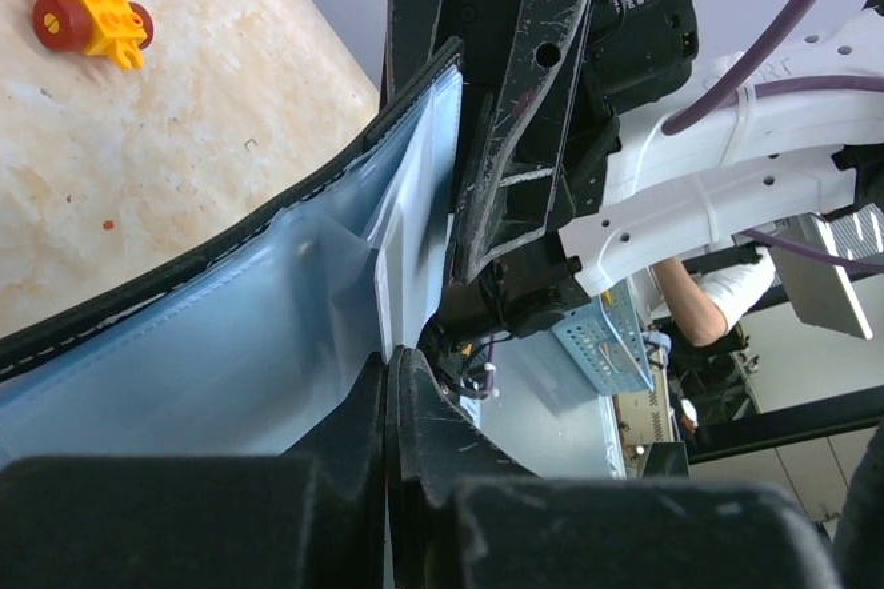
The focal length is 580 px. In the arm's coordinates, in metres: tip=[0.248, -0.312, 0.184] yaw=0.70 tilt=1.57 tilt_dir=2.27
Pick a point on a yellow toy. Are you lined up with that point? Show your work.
Yellow toy: at (87, 20)
Going straight down, the gripper lands at: (67, 505)
Error right in the picture ≈ -0.093 m (measured parallel to the ground, though from here the point appears right of the landing spot)
Error up in the picture ≈ 0.220 m
Picture right, in the arm's axes = (cos(yaw), sin(yaw)) = (cos(0.70), sin(0.70)) = (0.765, 0.644)
Picture up, in the arm's axes = (-sin(yaw), cos(yaw)) = (-0.644, 0.765)
Move = error right × picture right + error up × picture up = -0.093 × (0.765, 0.644) + 0.220 × (-0.644, 0.765) = (-0.213, 0.108) m
Goal = tip + move = (0.248, -0.312) + (-0.213, 0.108) = (0.035, -0.204) m
Distance to move = √((-0.213)² + 0.108²) = 0.239 m
Lined up (within 0.02 m)? 0.239 ≥ 0.02, so no
